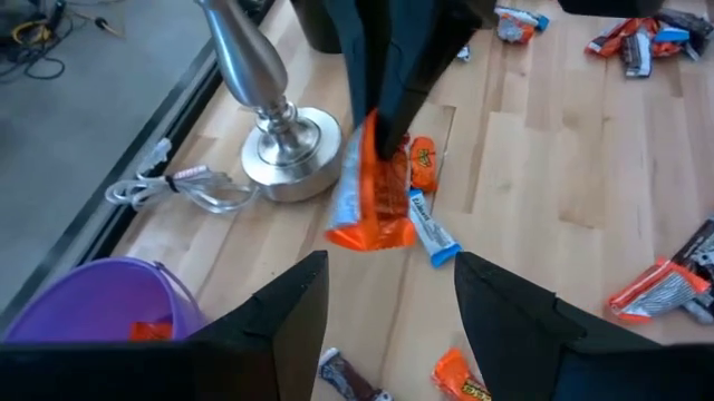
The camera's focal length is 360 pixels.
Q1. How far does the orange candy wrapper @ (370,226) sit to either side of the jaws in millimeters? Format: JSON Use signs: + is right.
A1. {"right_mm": -6}

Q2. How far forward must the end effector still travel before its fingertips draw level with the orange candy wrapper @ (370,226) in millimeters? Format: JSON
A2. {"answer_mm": 35}

